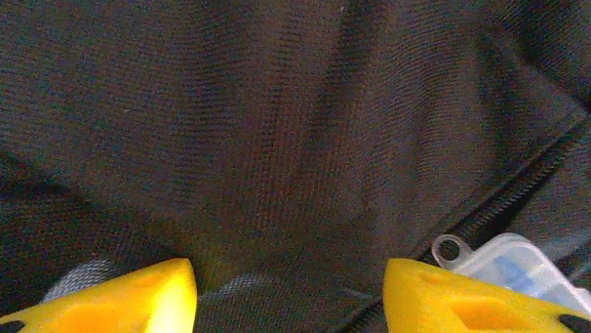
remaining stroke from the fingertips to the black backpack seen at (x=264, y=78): 13 millimetres
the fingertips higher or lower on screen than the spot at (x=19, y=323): higher
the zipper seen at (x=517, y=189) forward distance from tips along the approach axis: 24 millimetres
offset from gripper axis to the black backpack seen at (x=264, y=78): 6 millimetres left, 46 millimetres up
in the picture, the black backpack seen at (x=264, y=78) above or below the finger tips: above
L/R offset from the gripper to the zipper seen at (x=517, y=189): 66 millimetres right
